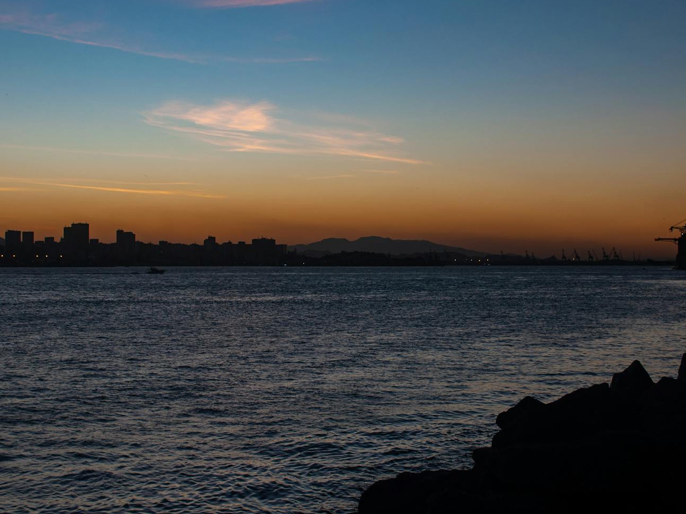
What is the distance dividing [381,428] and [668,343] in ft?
83.2

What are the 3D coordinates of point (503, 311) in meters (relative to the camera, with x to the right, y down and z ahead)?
(14.16, 4.79, 64.99)

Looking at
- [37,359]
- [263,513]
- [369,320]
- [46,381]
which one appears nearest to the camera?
[263,513]

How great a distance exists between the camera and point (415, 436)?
17.4 m

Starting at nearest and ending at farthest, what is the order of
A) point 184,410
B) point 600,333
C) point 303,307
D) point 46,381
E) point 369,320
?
point 184,410 → point 46,381 → point 600,333 → point 369,320 → point 303,307

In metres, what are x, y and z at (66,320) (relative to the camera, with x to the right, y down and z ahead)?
(-21.38, 4.96, 57.82)

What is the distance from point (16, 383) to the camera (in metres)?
26.5

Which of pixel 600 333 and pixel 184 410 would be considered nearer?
pixel 184 410

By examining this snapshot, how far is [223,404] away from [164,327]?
30.4 m

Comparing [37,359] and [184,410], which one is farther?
[37,359]

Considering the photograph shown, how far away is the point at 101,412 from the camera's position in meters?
20.8

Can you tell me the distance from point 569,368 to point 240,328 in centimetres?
2704

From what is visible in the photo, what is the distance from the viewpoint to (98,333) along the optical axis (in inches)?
1849

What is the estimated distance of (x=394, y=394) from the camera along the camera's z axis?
2326 cm

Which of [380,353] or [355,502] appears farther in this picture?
[380,353]

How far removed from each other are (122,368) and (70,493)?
17626 mm

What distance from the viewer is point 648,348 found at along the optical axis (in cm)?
3600

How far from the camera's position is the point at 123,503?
41.5 feet

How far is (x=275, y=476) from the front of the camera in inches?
562

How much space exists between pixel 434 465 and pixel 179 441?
6047 mm

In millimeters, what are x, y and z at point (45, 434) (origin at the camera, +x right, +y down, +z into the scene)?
(-7145, 4283, 17917)

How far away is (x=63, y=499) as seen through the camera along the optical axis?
12.9m

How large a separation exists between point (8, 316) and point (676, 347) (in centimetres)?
5122
